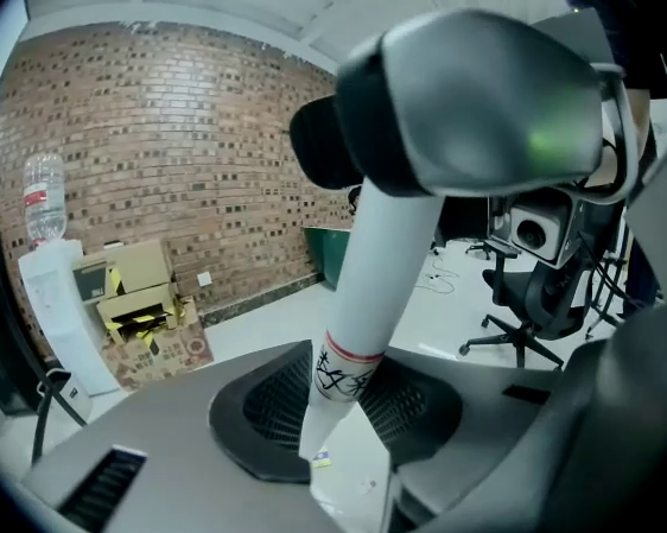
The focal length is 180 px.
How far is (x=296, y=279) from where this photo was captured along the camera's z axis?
1797 millimetres

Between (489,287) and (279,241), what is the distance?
224.3 centimetres

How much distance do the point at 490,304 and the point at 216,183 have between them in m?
2.481

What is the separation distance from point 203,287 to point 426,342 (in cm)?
160.8

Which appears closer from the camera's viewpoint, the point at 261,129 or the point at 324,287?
the point at 261,129

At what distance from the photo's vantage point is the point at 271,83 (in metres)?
1.050

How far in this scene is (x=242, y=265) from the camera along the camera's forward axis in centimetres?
136.8

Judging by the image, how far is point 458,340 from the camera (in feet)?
3.414

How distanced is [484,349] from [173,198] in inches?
88.07

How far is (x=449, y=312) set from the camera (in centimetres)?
133.5

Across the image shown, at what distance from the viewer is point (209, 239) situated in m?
1.132

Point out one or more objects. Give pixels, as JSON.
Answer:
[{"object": "brick wall", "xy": [160, 152]}, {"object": "white broom handle", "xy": [374, 294]}]

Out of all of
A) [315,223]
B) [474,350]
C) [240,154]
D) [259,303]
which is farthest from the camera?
[315,223]

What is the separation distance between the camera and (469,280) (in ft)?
5.989

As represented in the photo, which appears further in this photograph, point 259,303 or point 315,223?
point 315,223

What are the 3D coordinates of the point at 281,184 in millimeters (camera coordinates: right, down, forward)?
(-456, -716, 1439)

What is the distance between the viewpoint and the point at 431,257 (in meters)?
2.707

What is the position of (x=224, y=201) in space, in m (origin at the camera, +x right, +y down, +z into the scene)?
(-0.804, -0.468, 1.144)
